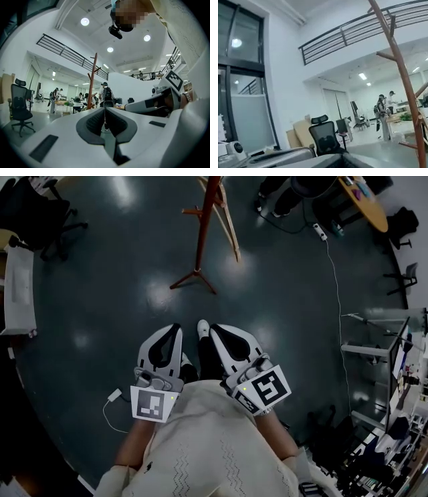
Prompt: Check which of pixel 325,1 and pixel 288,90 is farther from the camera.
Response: pixel 325,1

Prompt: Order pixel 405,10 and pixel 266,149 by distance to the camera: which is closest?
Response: pixel 266,149

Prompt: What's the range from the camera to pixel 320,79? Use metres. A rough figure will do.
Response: 5.0 metres

